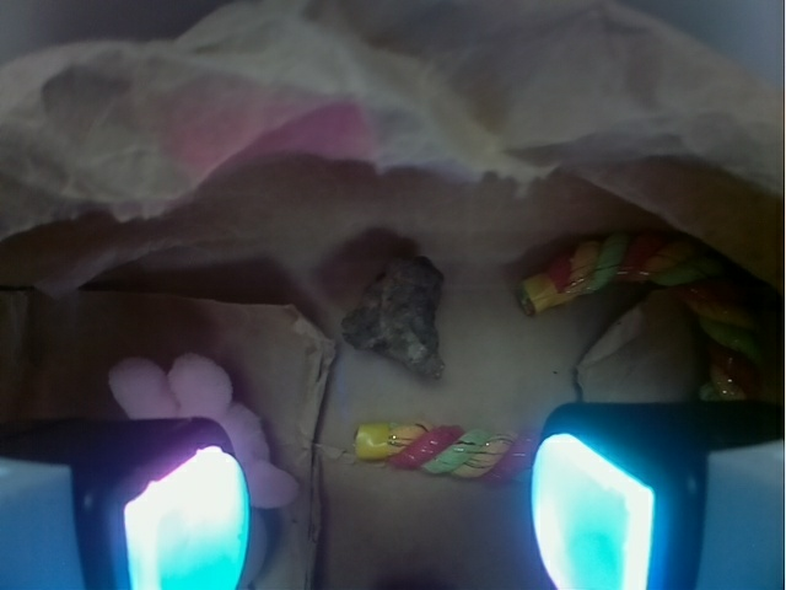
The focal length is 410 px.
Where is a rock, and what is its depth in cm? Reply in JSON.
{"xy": [391, 325], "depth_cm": 12.7}
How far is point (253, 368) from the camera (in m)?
0.145
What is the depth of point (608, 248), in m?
0.137
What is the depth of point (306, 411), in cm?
14.5
